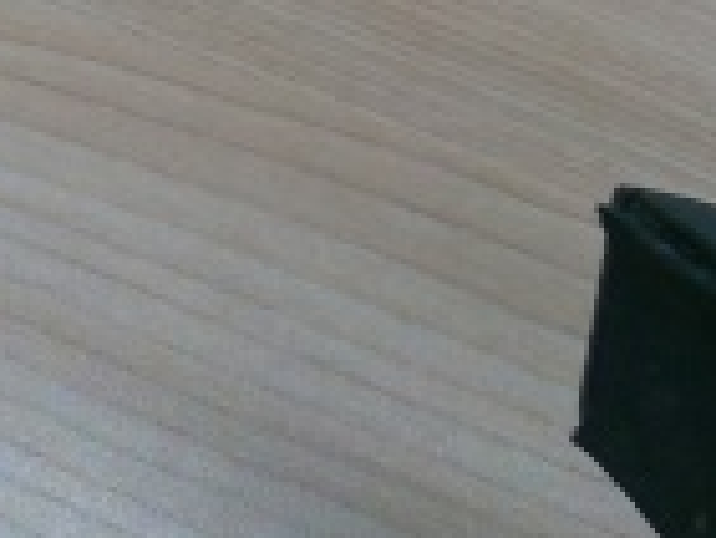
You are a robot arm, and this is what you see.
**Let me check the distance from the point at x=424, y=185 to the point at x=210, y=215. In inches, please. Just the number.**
1.3

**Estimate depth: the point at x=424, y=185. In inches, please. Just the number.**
6.7

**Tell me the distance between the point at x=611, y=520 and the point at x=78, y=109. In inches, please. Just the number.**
3.7

